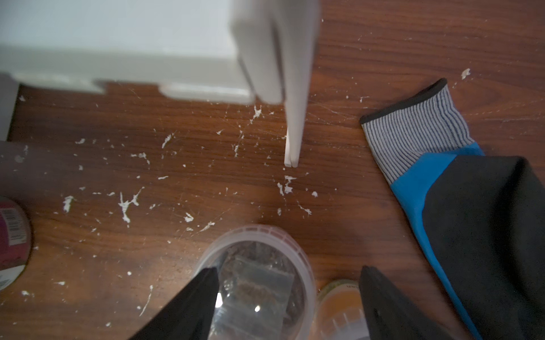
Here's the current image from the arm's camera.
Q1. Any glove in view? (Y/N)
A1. Y

